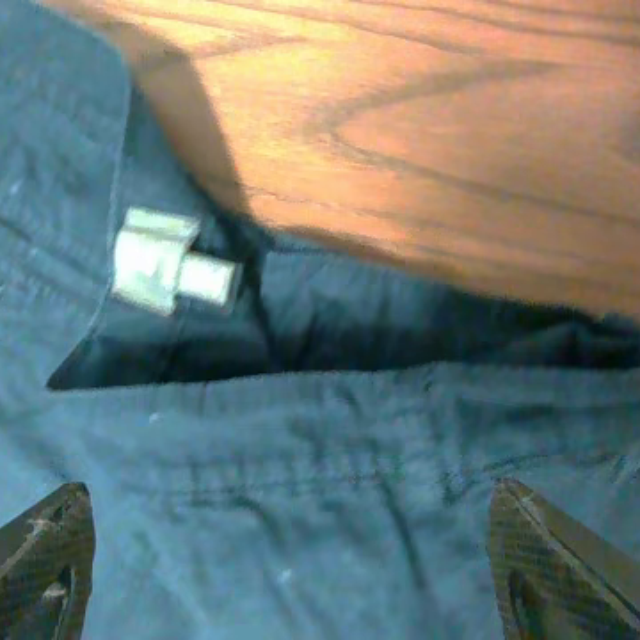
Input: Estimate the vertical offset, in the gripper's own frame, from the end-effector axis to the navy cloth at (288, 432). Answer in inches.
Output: 2.6 in down
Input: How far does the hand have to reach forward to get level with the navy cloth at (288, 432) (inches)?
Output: around 4.7 in
